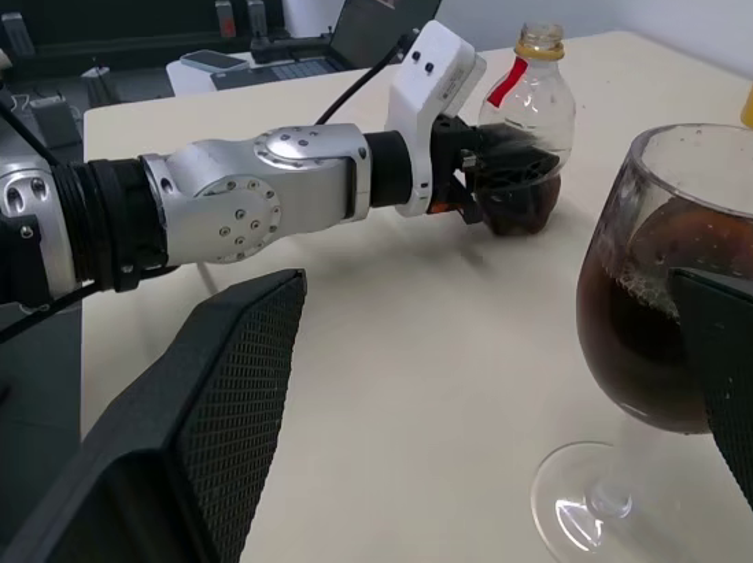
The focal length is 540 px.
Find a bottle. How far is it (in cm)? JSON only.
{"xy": [528, 111], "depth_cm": 36.4}
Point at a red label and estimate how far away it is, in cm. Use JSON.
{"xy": [519, 69], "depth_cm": 36.7}
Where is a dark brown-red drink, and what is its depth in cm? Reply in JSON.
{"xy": [626, 313], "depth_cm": 16.9}
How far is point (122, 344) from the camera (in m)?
0.311
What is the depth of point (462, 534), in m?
0.234
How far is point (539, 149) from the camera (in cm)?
36.8
